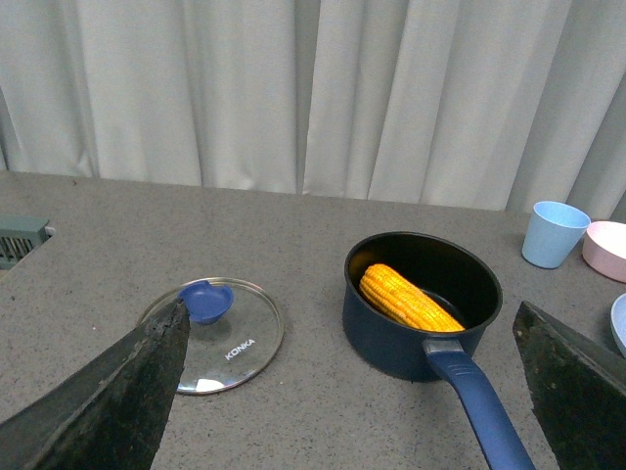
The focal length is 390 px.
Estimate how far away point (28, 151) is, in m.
0.733
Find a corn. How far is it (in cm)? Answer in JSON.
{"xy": [398, 299], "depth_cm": 43.7}
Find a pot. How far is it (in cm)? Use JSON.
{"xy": [442, 268], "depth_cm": 49.3}
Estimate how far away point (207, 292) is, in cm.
43.6
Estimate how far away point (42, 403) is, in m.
0.064
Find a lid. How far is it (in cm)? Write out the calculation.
Location: (233, 347)
Endpoints: (191, 282), (244, 381)
Apparent size = √((244 − 191)² + (381 − 282)²) = 112 px
Real size ≈ 12.2 cm
Distance = focal length × real size / apparent size = 390 × 12.2 / 112 = 42.5 cm
